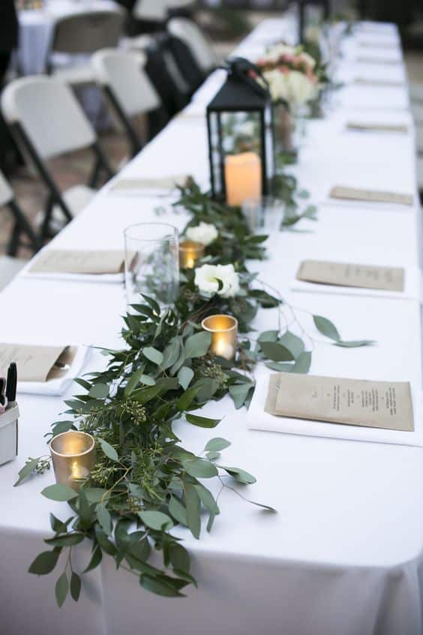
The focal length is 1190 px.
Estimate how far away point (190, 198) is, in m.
2.798
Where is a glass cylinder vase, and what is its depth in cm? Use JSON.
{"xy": [151, 263], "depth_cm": 226.1}
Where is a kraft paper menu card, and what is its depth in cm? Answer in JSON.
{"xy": [341, 401], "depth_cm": 200.2}
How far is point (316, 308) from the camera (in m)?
2.352
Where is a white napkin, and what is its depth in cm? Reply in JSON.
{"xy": [79, 277], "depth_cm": 251.1}
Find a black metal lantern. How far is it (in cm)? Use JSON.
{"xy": [240, 128], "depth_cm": 286.5}
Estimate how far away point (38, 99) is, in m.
3.670
